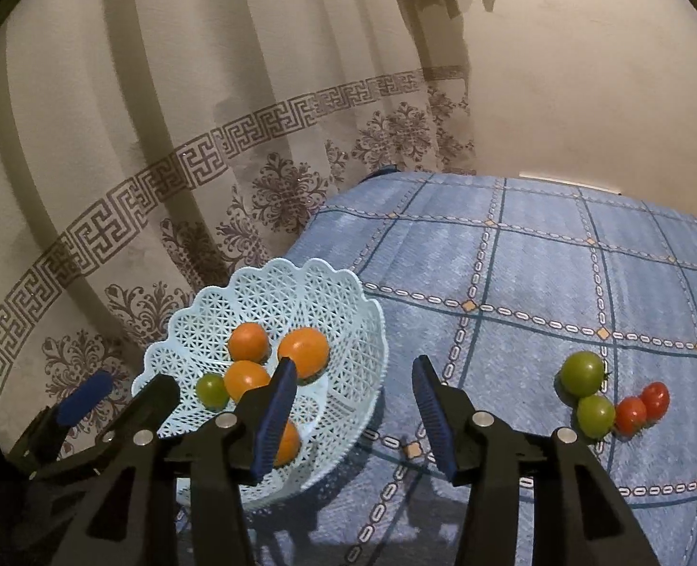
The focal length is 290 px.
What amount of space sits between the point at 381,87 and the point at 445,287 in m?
0.479

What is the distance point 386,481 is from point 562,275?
9.40 inches

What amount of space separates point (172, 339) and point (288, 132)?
12.11 inches

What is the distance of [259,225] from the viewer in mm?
432

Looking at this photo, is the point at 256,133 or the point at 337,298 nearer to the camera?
the point at 337,298

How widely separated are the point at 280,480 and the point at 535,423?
0.170m

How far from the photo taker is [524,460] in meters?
0.059

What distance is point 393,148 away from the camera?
0.584 m

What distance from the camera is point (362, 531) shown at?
0.131 meters

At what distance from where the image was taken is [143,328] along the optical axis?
0.780ft

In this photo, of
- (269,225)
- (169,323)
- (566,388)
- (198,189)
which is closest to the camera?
(566,388)

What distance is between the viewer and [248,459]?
64 millimetres

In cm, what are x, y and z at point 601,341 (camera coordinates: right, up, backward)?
(20.7, -4.7, -17.1)

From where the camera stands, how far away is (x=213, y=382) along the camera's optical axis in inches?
8.54

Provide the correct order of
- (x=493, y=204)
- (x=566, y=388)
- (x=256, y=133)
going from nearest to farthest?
1. (x=566, y=388)
2. (x=493, y=204)
3. (x=256, y=133)

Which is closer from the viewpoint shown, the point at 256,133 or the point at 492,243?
the point at 492,243

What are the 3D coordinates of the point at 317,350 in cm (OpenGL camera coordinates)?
(-2.4, -5.1, -21.8)

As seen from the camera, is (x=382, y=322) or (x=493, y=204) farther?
(x=493, y=204)

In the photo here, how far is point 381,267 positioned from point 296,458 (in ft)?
0.662

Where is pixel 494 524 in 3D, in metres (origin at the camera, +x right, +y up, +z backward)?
(0.029, -0.049, -0.039)

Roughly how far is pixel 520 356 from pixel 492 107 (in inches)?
38.07

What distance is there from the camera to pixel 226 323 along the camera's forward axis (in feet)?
0.892

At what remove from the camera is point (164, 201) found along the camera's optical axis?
301 mm
